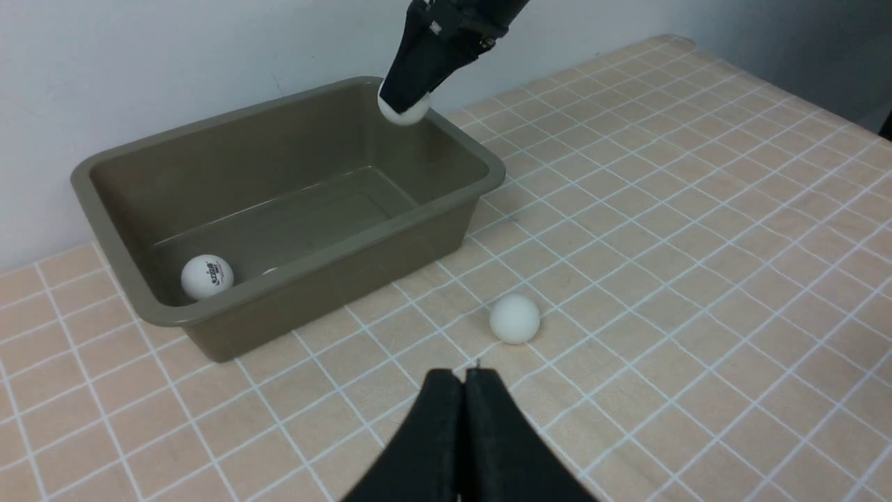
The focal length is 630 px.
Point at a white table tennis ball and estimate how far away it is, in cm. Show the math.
Pixel: (512, 314)
Opposite edges: (514, 293), (514, 344)
Size in the image = 344 - 293 = 51 px
Real size: about 4.0 cm
Distance = focal length * real size / size in the image = 630 * 4.0 / 51 = 49.4 cm
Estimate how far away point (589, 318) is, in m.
0.543
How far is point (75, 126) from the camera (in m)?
0.529
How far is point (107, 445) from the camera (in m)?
0.438
